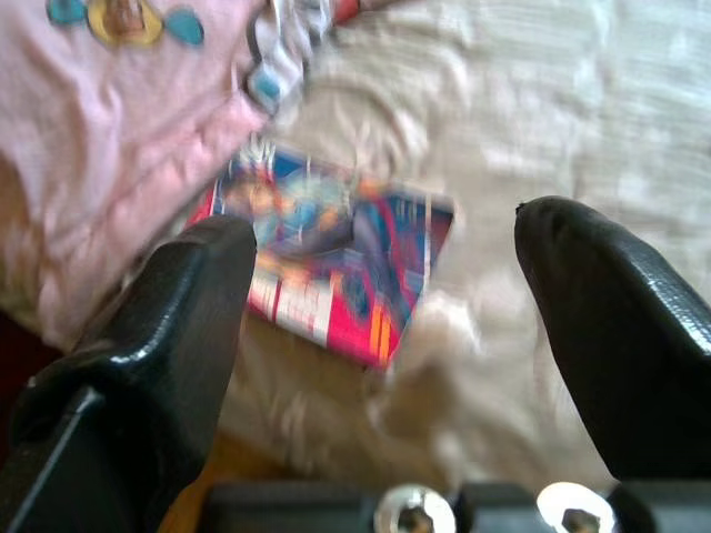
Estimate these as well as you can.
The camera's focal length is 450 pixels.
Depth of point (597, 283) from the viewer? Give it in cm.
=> 7.1 centimeters.
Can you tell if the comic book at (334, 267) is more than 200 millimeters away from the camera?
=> yes
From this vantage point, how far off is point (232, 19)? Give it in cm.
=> 50.2 centimeters or so.
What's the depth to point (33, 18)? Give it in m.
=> It's 0.431 meters away.
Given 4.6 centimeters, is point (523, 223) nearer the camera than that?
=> no
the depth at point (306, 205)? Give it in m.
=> Somewhere near 0.408 meters.
